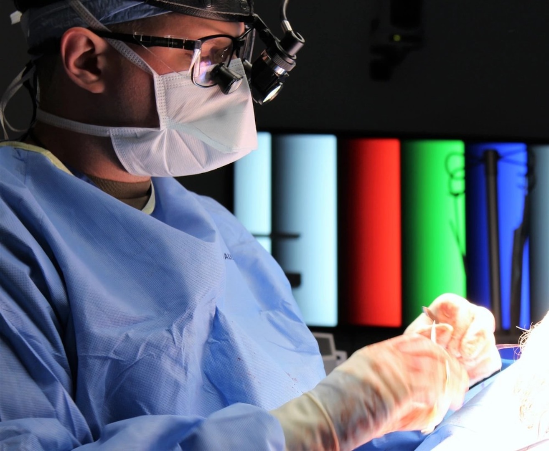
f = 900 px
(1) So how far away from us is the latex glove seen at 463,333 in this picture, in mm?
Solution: 817
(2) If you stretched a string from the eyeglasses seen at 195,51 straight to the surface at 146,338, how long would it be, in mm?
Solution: 278
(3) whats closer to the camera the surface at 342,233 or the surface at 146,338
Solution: surface at 146,338
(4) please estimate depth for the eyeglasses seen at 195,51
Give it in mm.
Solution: 856
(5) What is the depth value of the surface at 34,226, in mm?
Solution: 782
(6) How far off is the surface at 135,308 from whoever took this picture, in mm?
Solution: 792
